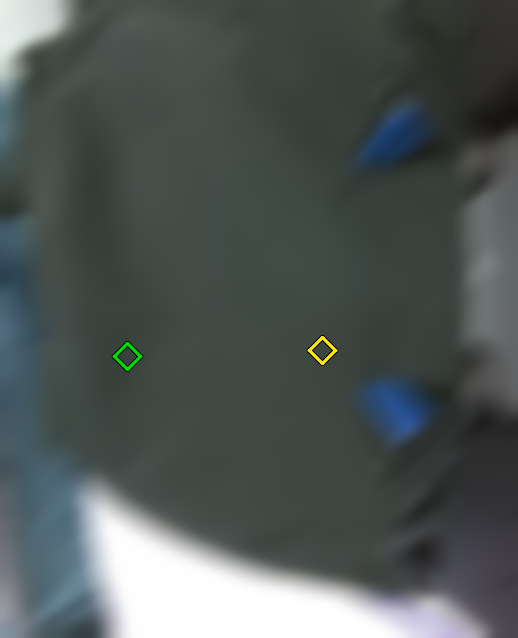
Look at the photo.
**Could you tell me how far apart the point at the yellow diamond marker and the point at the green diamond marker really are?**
~119 mm

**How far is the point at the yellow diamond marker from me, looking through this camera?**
~172 mm

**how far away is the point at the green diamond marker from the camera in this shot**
~222 mm

